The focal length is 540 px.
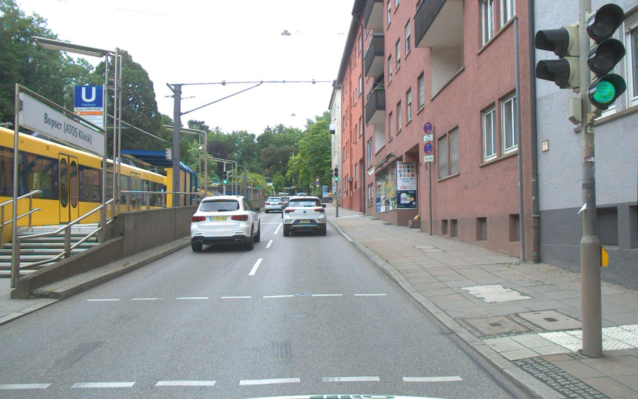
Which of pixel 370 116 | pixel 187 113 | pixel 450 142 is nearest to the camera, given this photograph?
pixel 450 142

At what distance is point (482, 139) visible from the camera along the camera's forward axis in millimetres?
13681

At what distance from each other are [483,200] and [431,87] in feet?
20.8

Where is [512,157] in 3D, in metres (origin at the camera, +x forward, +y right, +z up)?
(11.78, 4.13, 0.81)

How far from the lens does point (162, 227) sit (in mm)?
16633

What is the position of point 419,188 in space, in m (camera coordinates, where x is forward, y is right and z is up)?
(23.28, 4.15, 0.33)

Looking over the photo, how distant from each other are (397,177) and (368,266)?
43.3 ft

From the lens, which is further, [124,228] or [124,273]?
[124,228]

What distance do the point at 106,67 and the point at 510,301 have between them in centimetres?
1081

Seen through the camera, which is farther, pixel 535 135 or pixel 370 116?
pixel 370 116

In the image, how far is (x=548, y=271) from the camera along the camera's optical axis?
944 centimetres

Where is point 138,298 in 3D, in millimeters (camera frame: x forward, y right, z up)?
(8864, -3075, -1604)

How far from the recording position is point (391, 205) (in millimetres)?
26759

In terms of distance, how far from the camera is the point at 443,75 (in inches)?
733

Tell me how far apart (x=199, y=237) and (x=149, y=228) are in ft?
4.74

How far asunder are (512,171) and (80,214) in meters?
13.9

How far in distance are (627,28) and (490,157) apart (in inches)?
355

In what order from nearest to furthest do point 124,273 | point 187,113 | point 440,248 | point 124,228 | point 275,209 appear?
point 124,273, point 124,228, point 440,248, point 187,113, point 275,209

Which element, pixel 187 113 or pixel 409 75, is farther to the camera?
pixel 409 75

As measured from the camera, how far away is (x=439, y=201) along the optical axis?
17.9 metres

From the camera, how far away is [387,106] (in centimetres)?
2780

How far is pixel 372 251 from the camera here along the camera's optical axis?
1422 cm

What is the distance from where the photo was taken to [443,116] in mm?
17322
